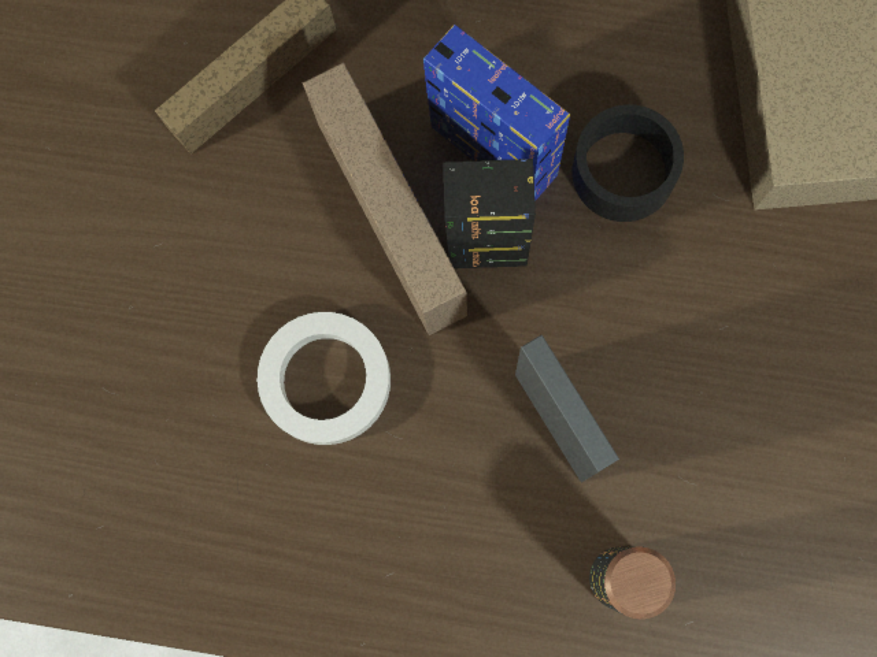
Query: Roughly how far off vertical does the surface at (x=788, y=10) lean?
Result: 90°
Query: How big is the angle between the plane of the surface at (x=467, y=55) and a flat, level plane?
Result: 0°
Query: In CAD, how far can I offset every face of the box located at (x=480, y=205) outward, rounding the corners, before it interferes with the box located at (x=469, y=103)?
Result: 1.2 centimeters
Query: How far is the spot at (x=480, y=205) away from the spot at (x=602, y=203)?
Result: 17.5 centimeters
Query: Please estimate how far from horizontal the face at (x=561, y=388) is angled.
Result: 0°
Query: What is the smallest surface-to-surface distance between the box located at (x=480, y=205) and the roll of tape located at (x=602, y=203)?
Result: 5.3 centimeters
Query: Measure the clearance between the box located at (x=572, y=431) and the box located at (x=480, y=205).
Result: 8.9 centimeters
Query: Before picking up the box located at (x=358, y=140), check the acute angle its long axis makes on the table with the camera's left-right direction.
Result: 63°
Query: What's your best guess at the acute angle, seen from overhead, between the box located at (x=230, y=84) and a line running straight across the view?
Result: 42°
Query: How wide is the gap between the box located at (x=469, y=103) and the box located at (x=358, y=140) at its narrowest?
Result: 5.2 centimeters
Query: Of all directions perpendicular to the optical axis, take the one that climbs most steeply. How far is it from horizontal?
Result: 11°
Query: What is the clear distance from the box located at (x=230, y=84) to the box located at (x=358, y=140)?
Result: 6.0 centimeters
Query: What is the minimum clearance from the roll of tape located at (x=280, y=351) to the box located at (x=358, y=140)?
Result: 4.2 centimeters
